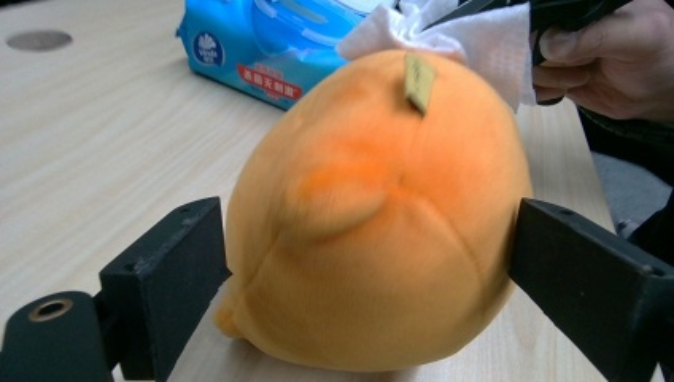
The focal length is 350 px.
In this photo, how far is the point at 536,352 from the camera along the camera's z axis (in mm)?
173

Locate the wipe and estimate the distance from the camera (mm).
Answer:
(477,40), 131 mm

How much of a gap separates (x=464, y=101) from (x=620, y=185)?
1796 millimetres

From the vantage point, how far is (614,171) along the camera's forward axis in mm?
1524

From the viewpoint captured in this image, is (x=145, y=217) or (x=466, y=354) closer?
(x=466, y=354)

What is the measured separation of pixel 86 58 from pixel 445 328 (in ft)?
1.217

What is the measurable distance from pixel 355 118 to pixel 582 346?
0.250 ft

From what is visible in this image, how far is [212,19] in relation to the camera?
27.3 centimetres

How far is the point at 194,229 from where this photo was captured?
7.8 centimetres

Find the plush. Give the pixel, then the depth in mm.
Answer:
(374, 222), 92 mm

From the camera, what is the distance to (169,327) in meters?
0.068

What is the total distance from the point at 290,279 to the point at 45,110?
0.873ft

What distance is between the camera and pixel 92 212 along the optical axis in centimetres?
19.4

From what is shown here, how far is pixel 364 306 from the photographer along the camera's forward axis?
9.7 centimetres

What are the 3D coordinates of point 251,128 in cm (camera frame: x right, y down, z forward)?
(-6.7, -5.0, 27.1)

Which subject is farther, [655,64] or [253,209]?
[655,64]

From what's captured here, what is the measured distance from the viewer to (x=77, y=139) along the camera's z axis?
9.21 inches

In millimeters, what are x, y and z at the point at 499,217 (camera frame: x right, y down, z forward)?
(42, 7, 89)

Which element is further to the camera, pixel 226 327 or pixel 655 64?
pixel 655 64
